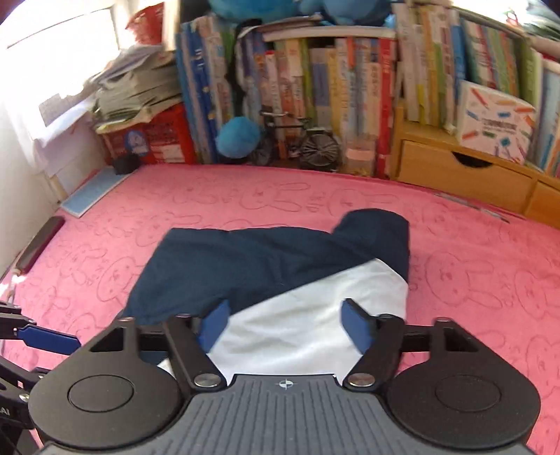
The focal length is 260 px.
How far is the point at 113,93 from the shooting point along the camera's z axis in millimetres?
380

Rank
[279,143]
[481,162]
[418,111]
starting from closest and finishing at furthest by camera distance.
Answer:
[481,162] → [418,111] → [279,143]

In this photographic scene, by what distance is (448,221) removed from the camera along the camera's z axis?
318mm

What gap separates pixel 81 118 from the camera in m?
0.47

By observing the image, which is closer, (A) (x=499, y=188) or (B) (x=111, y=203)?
(A) (x=499, y=188)

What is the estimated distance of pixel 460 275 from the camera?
25.5 centimetres

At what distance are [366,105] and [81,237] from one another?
1.775ft

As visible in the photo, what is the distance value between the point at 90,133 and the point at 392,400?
798 millimetres

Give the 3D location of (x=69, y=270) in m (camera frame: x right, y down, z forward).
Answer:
(-0.348, 0.046, 0.314)

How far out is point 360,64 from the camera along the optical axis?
313mm

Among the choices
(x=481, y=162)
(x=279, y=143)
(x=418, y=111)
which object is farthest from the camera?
(x=279, y=143)

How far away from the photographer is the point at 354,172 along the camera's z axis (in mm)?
409

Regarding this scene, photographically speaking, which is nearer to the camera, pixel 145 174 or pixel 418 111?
pixel 418 111

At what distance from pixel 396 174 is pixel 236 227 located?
0.26 metres

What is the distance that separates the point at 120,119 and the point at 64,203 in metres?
0.30

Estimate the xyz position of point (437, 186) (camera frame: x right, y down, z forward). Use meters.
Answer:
(0.237, -0.086, 0.353)

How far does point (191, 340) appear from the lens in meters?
0.07

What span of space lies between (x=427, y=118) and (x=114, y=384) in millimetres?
473

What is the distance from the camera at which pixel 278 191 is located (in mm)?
397

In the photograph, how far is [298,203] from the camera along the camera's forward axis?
1.217ft

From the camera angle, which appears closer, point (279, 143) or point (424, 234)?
point (424, 234)

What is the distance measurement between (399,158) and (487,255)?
7.68 inches

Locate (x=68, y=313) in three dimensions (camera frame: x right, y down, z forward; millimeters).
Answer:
(-296, 97, 256)
